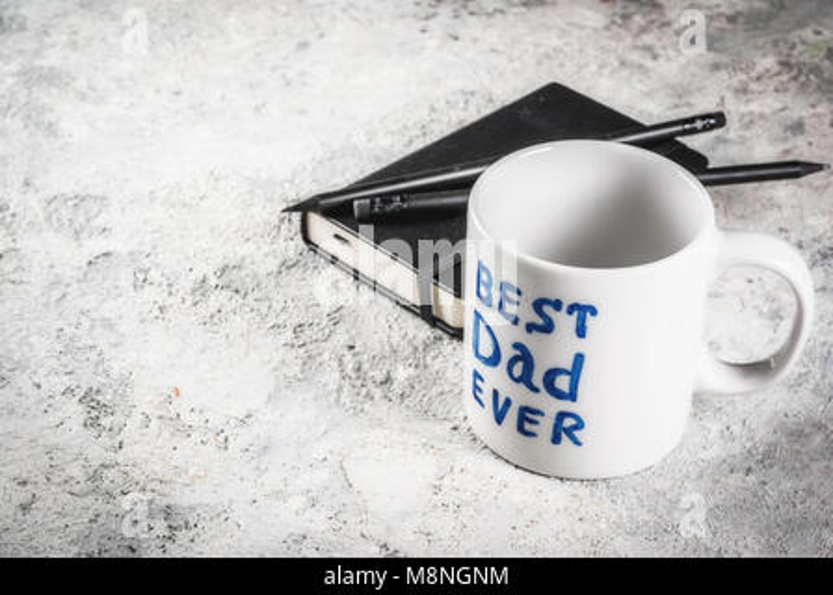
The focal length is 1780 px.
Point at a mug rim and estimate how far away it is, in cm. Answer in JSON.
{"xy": [588, 268], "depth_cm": 55.3}
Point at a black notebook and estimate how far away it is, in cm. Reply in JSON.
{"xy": [462, 147], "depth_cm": 72.3}
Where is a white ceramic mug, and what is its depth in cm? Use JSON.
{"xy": [601, 305], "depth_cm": 53.9}
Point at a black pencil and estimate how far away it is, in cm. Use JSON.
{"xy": [462, 196], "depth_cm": 67.0}
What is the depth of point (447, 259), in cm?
64.5
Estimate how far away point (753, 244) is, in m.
0.551
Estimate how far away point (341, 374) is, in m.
0.638
